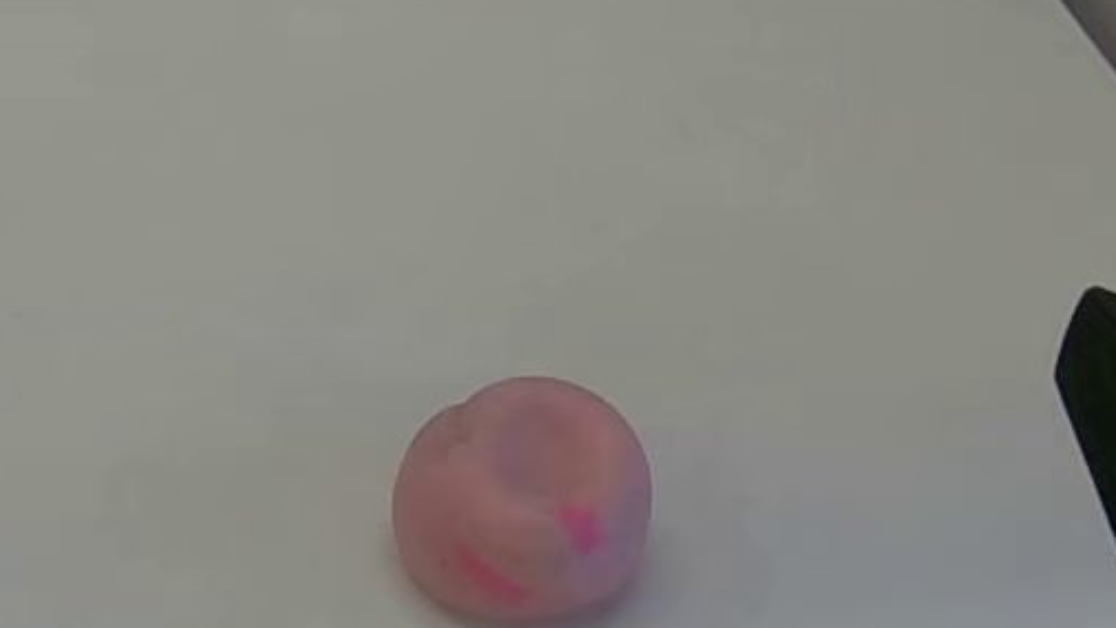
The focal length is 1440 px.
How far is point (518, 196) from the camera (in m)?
0.524
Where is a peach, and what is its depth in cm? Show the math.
Pixel: (520, 495)
Edge pixels: (394, 492), (651, 515)
Size in the image = sqrt((651 - 394)**2 + (515 - 492)**2) = 258 px
Physical size ~ 6.3 cm
Distance from the camera = focal length * physical size / size in the image = 1440 * 6.3 / 258 = 35.2 cm
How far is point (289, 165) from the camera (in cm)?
55.0
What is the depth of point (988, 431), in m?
0.416
